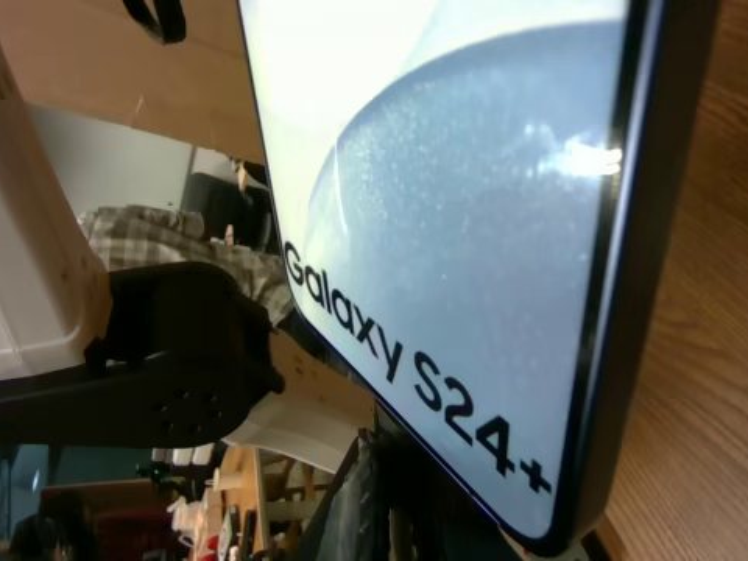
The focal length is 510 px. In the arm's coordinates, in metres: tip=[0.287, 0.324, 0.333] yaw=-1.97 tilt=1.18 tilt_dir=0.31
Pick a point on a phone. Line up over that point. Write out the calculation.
Phone: pixel (413, 197)
Where the gripper would land: right of the picture
Offset right in the picture ≈ 0.039 m (measured in the arm's xy plane; from this camera angle, the point appears left of the landing spot)
Offset up in the picture ≈ 0.031 m
Picture right, in the arm's axes = (cos(yaw), sin(yaw)) = (cos(-1.97), sin(-1.97)) = (-0.389, -0.921)
Picture up, in the arm's axes = (-sin(yaw), cos(yaw)) = (0.921, -0.389)
Move = offset right × picture right + offset up × picture up = 0.039 × (-0.389, -0.921) + 0.031 × (0.921, -0.389) = (0.013, -0.048) m
New position = tip + move = (0.287, 0.324) + (0.013, -0.048) = (0.300, 0.276) m
Length of the move = √(0.013² + (-0.048)²) = 0.050 m
Lined up already (within 0.02 m)? 0.050 ≥ 0.02, so no
